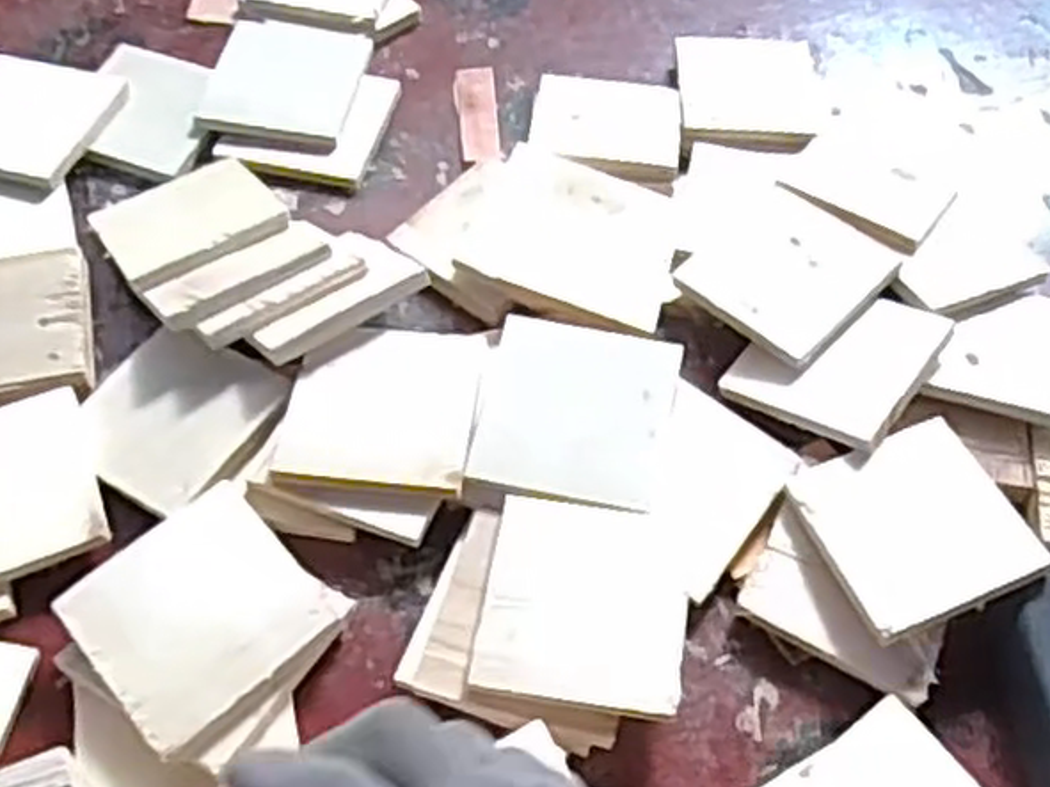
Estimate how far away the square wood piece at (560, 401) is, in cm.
58.5
